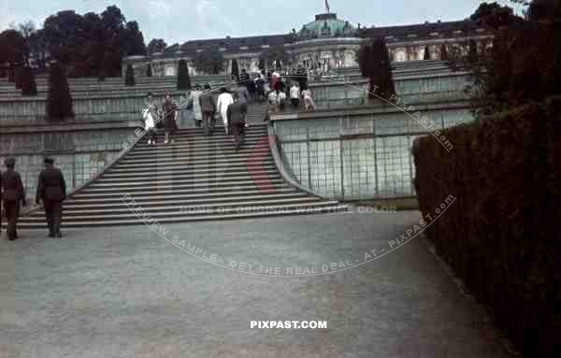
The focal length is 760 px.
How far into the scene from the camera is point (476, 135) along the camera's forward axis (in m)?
8.38

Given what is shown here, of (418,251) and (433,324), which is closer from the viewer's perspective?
(433,324)

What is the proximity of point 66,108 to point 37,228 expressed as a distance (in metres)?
10.8

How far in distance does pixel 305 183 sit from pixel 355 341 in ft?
55.6

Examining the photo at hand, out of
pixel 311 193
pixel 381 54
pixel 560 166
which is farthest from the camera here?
pixel 381 54

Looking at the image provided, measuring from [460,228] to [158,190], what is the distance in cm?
1333

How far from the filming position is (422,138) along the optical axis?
48.8ft

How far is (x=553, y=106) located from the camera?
5793 mm

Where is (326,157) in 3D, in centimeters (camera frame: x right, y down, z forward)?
(152, -71, 2508)

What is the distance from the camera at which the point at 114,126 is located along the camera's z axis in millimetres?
25844

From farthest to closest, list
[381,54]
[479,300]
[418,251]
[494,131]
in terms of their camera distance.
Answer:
[381,54] → [418,251] → [479,300] → [494,131]

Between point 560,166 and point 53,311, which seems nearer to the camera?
point 560,166

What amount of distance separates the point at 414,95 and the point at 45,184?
18.4 m

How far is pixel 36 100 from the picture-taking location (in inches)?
1307

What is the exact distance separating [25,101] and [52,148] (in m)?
8.67

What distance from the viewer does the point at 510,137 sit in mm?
6770

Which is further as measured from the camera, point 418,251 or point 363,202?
point 363,202

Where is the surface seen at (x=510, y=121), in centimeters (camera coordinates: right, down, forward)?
(206, -52, 683)

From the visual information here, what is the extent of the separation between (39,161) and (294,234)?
498 inches

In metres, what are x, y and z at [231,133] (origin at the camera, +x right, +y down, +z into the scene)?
(-1.69, -1.57, 26.27)

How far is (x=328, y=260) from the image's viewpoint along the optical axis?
1262 centimetres

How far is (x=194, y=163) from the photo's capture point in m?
24.0

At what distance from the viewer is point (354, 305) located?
9.69m
